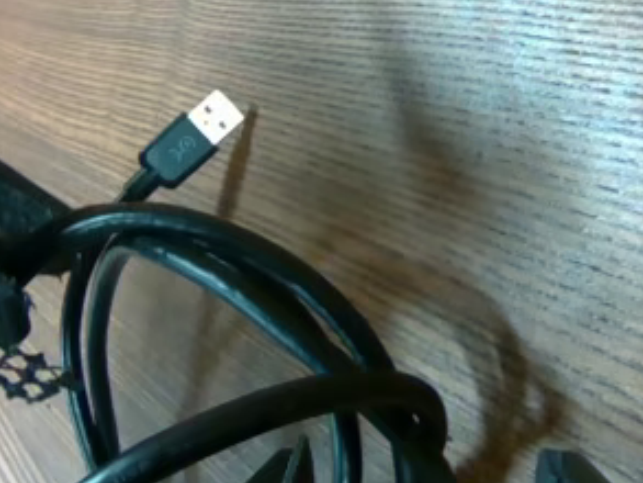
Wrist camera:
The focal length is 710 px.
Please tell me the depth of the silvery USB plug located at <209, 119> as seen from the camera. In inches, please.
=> 8.8 inches.
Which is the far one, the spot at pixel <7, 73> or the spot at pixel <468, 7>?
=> The spot at pixel <7, 73>.
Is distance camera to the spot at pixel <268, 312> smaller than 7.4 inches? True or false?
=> True.
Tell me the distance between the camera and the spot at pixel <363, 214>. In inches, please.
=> 6.9 inches.
